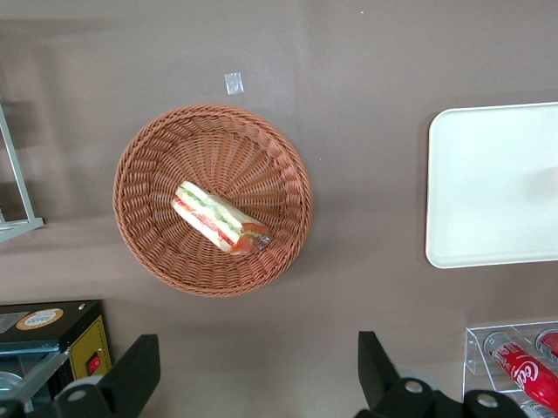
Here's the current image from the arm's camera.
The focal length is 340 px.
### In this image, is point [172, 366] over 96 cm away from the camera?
no

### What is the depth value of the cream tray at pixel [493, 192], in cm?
55.7

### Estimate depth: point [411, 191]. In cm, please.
55.7

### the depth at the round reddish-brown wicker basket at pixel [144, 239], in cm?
53.2

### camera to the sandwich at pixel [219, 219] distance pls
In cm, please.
46.2

